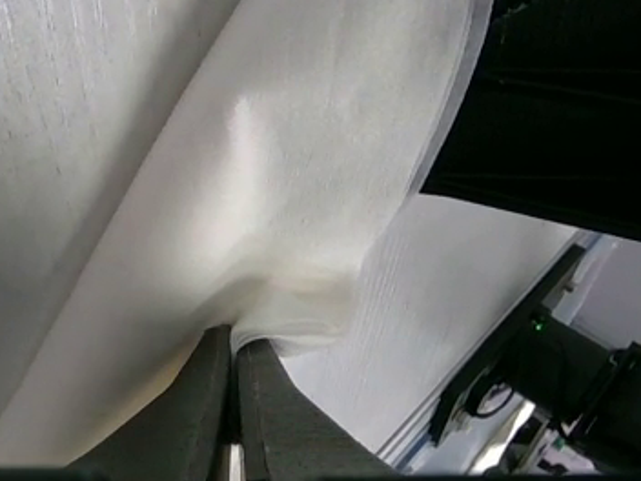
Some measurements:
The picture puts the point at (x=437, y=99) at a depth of 0.146 meters.
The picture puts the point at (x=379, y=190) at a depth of 0.161 meters.
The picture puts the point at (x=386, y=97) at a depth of 0.149 meters.
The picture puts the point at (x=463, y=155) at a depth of 0.143 meters.
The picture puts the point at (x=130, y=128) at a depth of 0.121 meters.
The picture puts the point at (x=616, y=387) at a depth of 0.514 meters.
